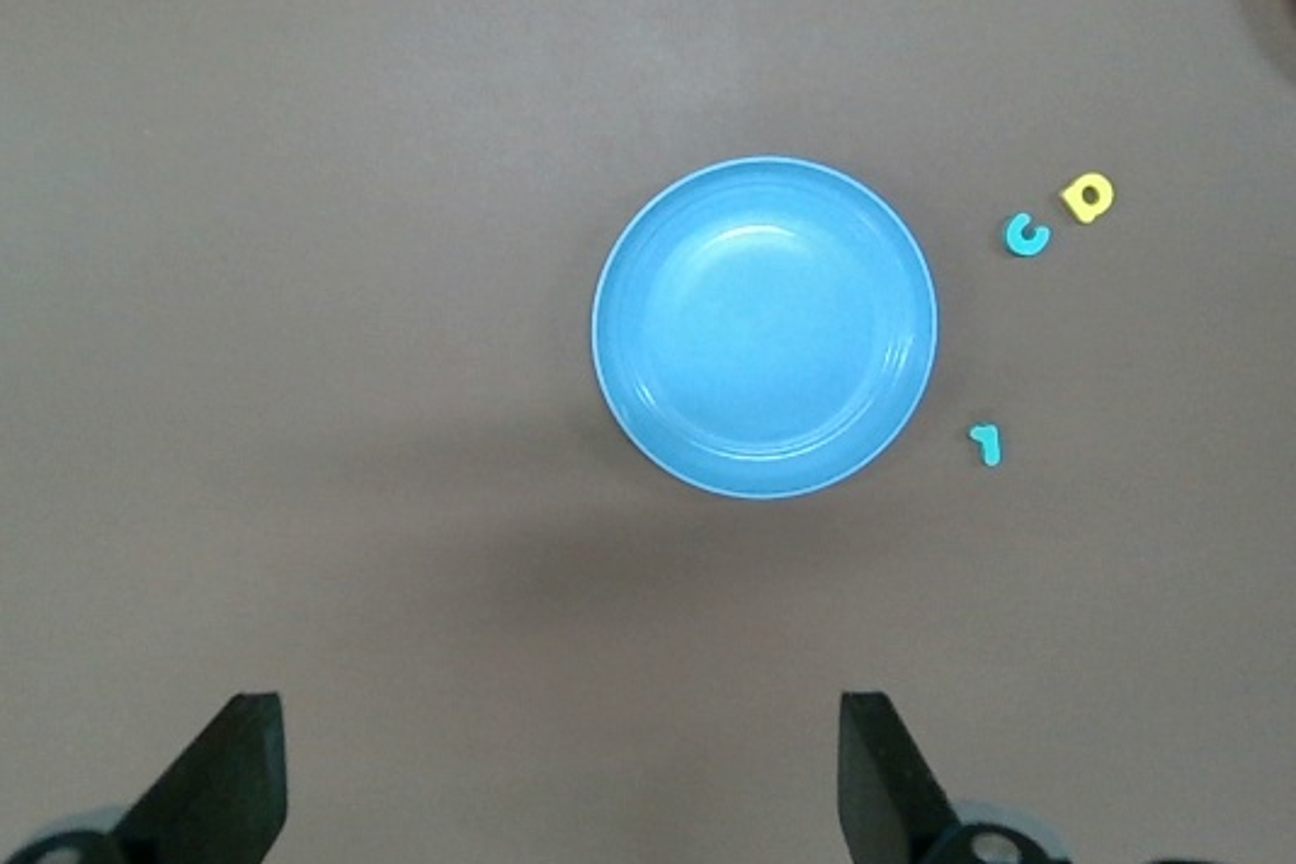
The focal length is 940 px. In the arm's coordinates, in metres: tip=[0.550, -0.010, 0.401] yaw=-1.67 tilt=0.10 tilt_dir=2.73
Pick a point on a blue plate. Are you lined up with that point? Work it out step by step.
Blue plate: at (765, 333)
Spot straight below the gripper: (626, 344)
Offset right in the picture ≈ 0.082 m
Offset up in the picture ≈ 0.003 m
Picture right, in the arm's axes = (cos(yaw), sin(yaw)) = (cos(-1.67), sin(-1.67)) = (-0.099, -0.995)
Picture up, in the arm's axes = (-sin(yaw), cos(yaw)) = (0.995, -0.099)
Move = offset right · picture right + offset up · picture up = 0.082 · (-0.099, -0.995) + 0.003 · (0.995, -0.099) = (-0.005, -0.082) m
Target = tip + move = (0.550, -0.010) + (-0.005, -0.082) = (0.545, -0.092) m
Distance to move = √((-0.005)² + (-0.082)²) = 0.082 m
Lined up (within 0.02 m)? 0.082 ≥ 0.02, so no
